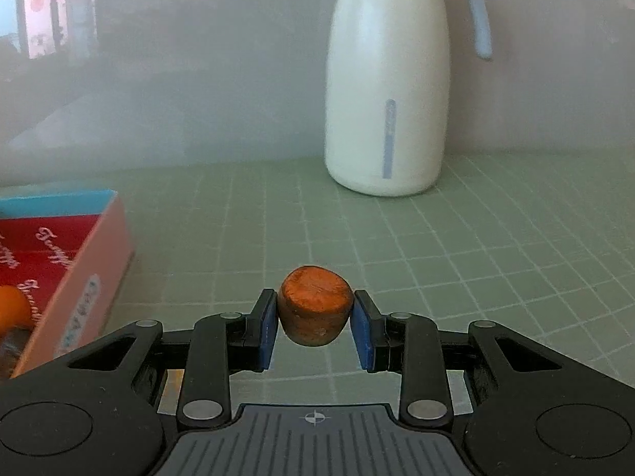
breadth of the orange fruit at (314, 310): 2.7 cm
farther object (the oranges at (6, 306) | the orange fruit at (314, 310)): The oranges
